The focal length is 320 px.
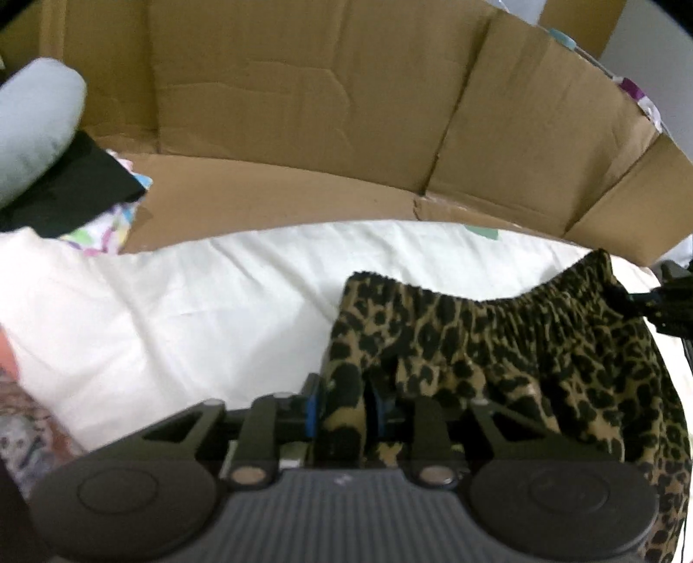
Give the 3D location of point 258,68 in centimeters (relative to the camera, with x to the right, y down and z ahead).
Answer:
(-7.6, -20.8, 22.1)

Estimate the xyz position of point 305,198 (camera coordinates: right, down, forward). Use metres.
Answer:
(-0.036, -0.095, 0.282)

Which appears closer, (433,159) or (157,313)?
(157,313)

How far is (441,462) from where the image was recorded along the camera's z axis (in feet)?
0.20

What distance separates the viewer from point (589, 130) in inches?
9.02

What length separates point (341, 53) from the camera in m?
0.21

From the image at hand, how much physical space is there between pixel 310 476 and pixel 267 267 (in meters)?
0.16

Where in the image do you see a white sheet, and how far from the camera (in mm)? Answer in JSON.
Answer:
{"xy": [182, 312], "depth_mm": 173}

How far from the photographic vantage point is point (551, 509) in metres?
0.04

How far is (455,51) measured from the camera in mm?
200

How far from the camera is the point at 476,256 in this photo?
255 millimetres

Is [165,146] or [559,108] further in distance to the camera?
[165,146]

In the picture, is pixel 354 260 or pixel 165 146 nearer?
pixel 354 260

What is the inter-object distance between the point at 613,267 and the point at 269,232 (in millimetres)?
419

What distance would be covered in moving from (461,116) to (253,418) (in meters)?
0.30

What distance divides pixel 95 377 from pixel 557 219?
476mm

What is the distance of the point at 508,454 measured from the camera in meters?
0.06

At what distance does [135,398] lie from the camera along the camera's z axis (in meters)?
0.14
